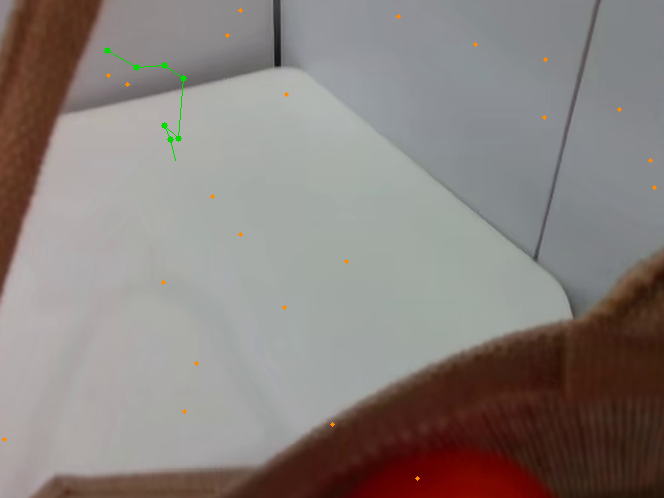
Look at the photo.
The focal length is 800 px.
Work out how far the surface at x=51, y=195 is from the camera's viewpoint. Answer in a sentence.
I'd say 627 millimetres.
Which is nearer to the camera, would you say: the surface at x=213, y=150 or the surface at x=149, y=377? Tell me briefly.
The surface at x=149, y=377, I think.
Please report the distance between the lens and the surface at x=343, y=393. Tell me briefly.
Close to 476 millimetres.
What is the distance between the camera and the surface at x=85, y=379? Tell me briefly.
Estimated at 477 millimetres.
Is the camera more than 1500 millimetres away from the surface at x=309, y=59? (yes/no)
No
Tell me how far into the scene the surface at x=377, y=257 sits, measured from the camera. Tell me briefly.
Close to 576 millimetres.
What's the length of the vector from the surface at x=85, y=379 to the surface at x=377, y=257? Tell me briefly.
Roughly 217 millimetres.
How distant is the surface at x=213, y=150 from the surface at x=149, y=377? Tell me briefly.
Looks like 265 millimetres.
